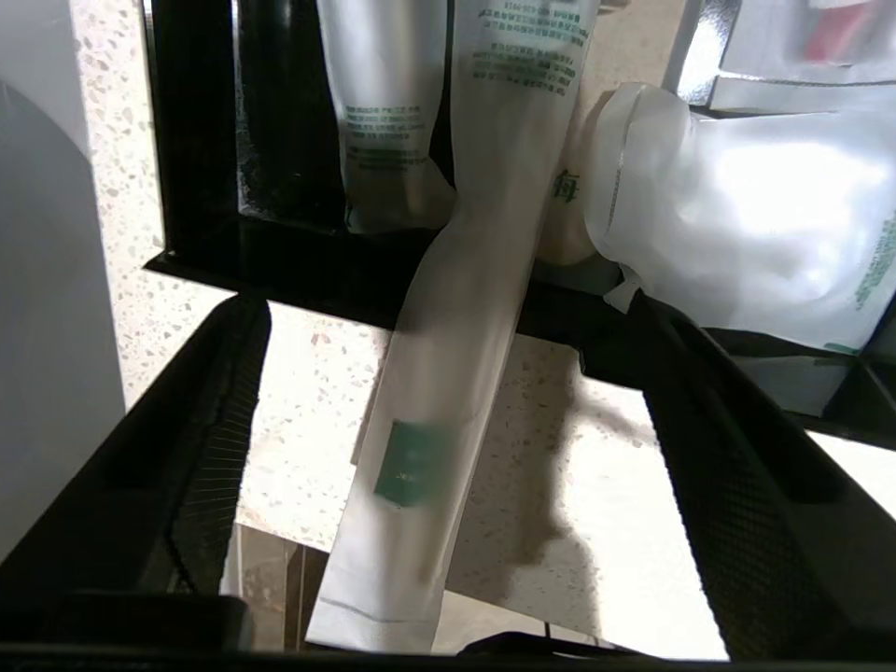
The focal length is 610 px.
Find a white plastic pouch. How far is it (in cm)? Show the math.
Location: (759, 213)
Endpoints: (774, 335), (790, 116)
Apparent span = √((790 − 774)² + (335 − 116)²) = 220 px
Physical span ≈ 5.5 cm
Distance from the camera = focal length × physical span ÷ apparent span = 610 × 5.5 ÷ 220 = 15.2 cm
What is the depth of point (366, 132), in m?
0.174
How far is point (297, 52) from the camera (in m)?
0.177
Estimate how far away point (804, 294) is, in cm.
15.5
